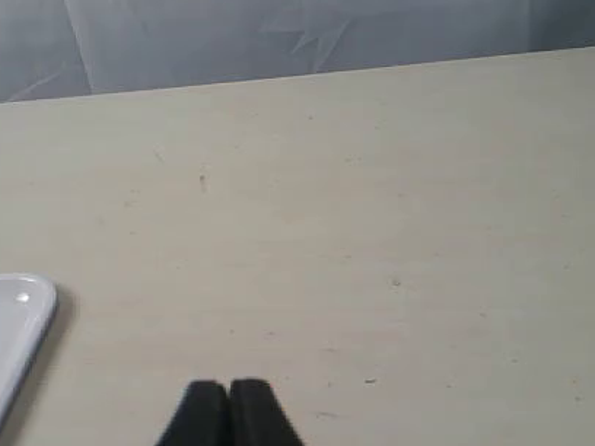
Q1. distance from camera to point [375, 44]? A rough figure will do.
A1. 78 centimeters

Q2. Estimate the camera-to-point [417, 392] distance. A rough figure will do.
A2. 35 centimeters

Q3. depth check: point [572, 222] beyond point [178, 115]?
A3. no

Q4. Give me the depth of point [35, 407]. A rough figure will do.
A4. 35 centimeters

